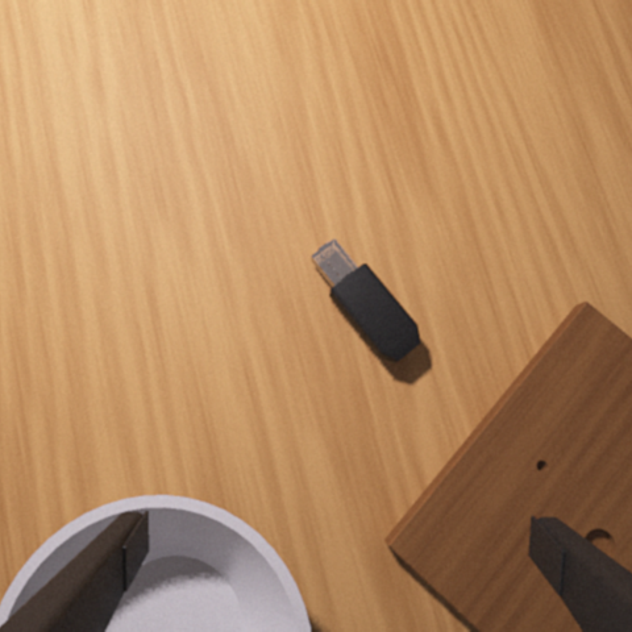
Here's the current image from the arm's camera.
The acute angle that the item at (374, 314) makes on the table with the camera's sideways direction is 52°.
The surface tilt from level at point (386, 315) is 0°.
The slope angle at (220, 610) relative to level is 0°.
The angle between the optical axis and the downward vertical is 11°.
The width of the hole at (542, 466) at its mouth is 4 mm.
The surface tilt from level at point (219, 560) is 49°.
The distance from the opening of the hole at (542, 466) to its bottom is 4 mm.
